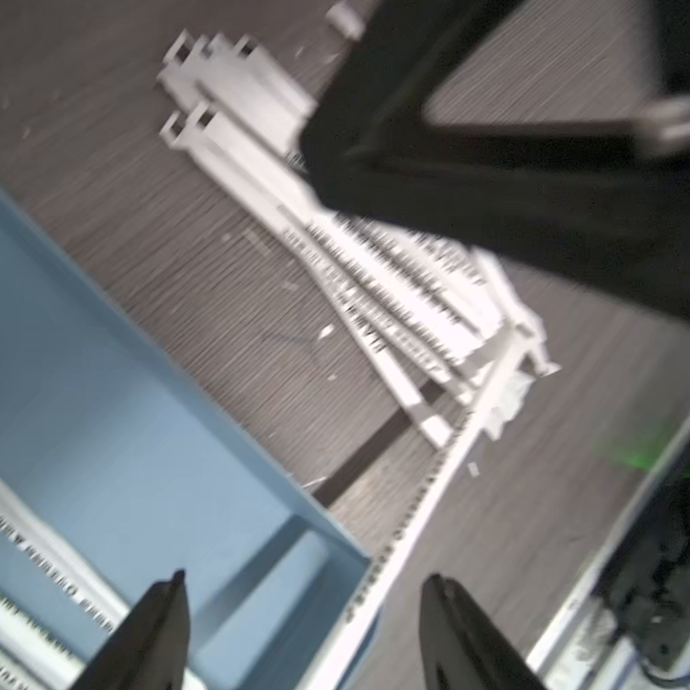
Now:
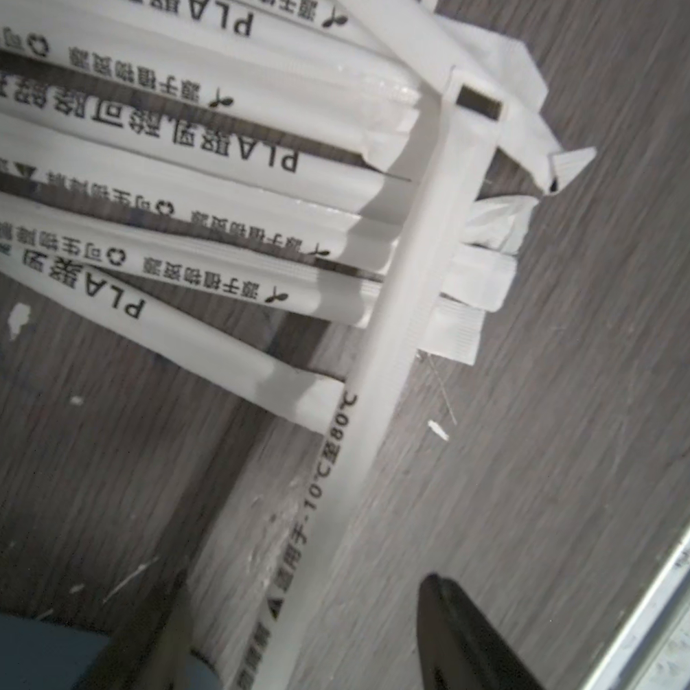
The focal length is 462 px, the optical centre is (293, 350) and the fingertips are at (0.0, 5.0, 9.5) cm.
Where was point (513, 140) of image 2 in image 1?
[534, 350]
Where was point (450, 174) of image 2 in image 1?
[510, 355]
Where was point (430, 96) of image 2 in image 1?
[506, 321]
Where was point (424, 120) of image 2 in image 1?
[502, 329]
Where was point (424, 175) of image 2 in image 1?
[500, 351]
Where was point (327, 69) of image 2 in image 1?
[475, 297]
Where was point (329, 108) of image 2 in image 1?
[473, 309]
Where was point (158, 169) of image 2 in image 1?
[411, 301]
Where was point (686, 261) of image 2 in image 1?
[584, 436]
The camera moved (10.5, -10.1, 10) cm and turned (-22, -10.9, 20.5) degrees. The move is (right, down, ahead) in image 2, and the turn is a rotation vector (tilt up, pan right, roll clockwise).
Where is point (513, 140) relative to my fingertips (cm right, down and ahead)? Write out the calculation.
Same point in image 1: (534, 350)
Lens distortion: small
Corrected for the turn = (534, 350) rotated by (22, 10.9, -20.5) degrees = (644, 21)
Parallax in x = 644 - 513 = 131 px
Pixels from centre = 644 - 293 = 351 px
Depth = (focal length * move right - pixels from centre * move ahead) / parallax = (462 * 10.5 - 351 * 10) / 131 = (4851 - 3510) / 131 = 1341 / 131 = 10.2 cm
Right of the camera ~ 4.9 cm
Down from the camera ~ -4.4 cm
From the fingertips = (right, down, depth) - fingertips = (4.9, -4.4, 10.2) - (0.0, 5.0, 9.5) = (4.9, -9.4, 0.7) cm
If I closed now, would that point be between the fingertips? no
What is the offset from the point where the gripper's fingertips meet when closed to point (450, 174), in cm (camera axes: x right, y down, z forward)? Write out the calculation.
Same point in image 1: (510, 355)
Lens distortion: small
Corrected for the turn = (510, 355) rotated by (22, 10.9, -20.5) degrees = (611, 43)
Parallax in x = 611 - 450 = 161 px
Pixels from centre = 611 - 293 = 318 px
Depth = (focal length * move right - pixels from centre * move ahead) / parallax = (462 * 10.5 - 318 * 10) / 161 = (4851 - 3180) / 161 = 1671 / 161 = 10.4 cm
Right of the camera ~ 3.5 cm
Down from the camera ~ -3.7 cm
From the fingertips = (right, down, depth) - fingertips = (3.5, -3.7, 10.4) - (0.0, 5.0, 9.5) = (3.5, -8.7, 0.9) cm
If I closed now, would that point be between the fingertips? no
